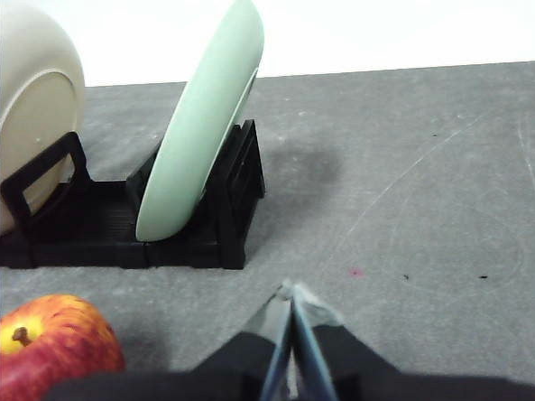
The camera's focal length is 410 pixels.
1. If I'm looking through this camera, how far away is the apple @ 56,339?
19.4 cm
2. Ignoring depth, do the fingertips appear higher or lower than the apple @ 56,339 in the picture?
higher
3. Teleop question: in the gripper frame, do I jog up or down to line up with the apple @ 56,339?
down
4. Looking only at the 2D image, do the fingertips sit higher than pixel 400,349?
yes
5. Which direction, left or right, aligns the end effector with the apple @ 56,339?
left
